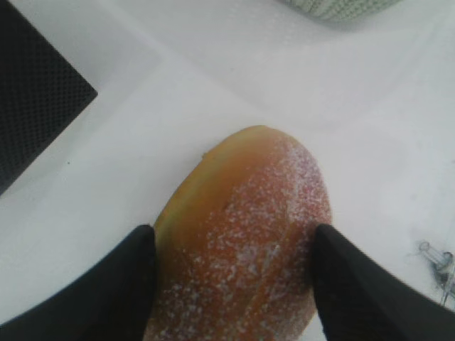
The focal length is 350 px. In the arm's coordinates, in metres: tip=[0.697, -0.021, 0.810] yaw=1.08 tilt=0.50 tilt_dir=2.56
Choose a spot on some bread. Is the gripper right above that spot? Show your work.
Bread: pixel (248, 226)
Going straight down, the gripper lands at: (234, 251)
Gap right in the image: about 0.003 m
Gap up in the image: about 0.009 m
Image right, in the arm's axes = (cos(yaw), sin(yaw)) = (cos(1.08), sin(1.08)) = (0.471, 0.882)
Image up, in the arm's axes = (-sin(yaw), cos(yaw)) = (-0.882, 0.471)
Move = gap right * image right + gap up * image up = 0.003 * (0.471, 0.882) + 0.009 * (-0.882, 0.471) = (-0.007, 0.007) m
Target = tip + move = (0.697, -0.021) + (-0.007, 0.007) = (0.690, -0.014) m
Length of the move = sqrt((-0.007)^2 + 0.007^2) = 0.010 m
Lined up (within 0.02 m)? 0.010 < 0.02, so yes
